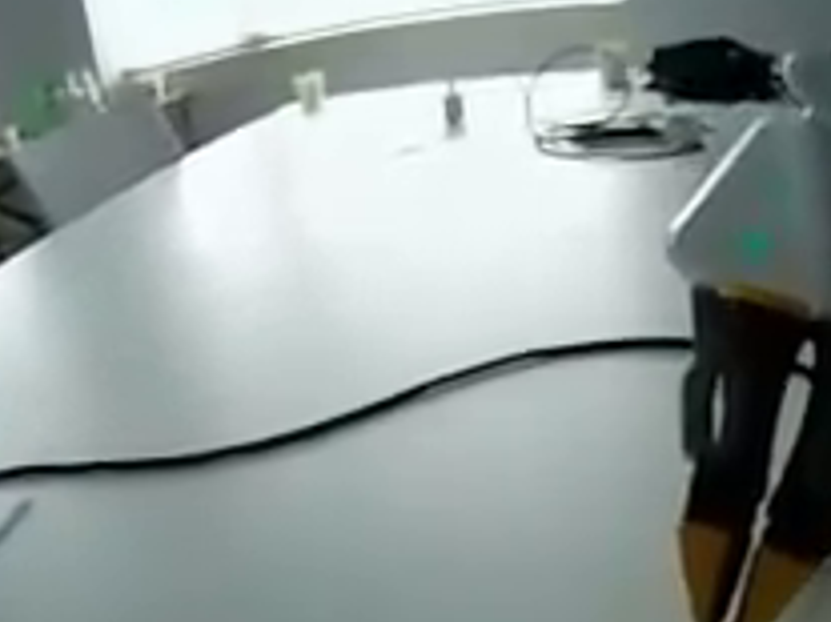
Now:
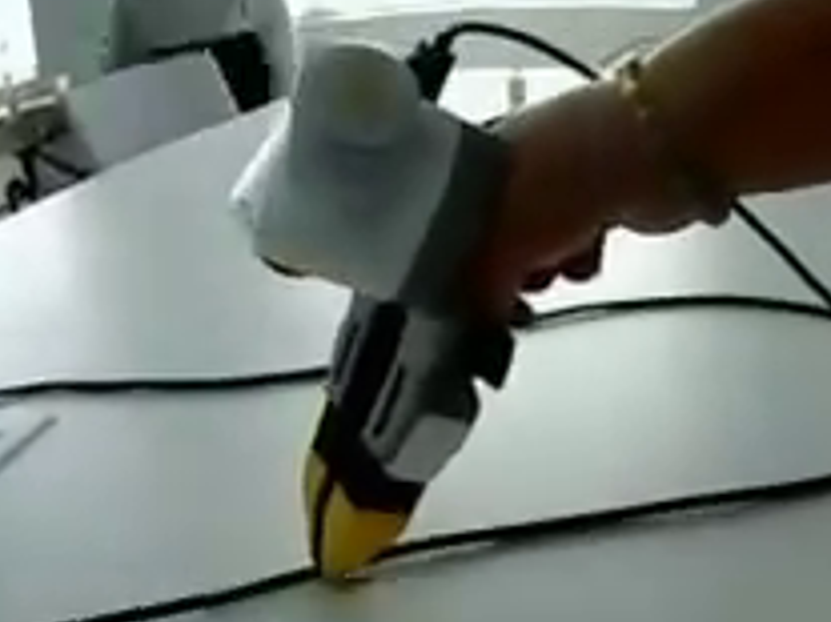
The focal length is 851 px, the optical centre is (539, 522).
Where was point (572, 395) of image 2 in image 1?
[509, 443]
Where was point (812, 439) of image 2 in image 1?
hidden
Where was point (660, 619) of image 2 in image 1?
out of view
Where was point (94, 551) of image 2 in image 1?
out of view
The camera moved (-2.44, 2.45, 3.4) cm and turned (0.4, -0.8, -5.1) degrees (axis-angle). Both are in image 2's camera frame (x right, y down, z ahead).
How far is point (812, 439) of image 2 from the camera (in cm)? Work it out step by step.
Same point in image 1: hidden, so can't triangulate
Depth ≈ 43.1 cm
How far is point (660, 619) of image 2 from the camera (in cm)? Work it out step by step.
Same point in image 1: out of view, so can't triangulate
Depth ≈ 32.8 cm
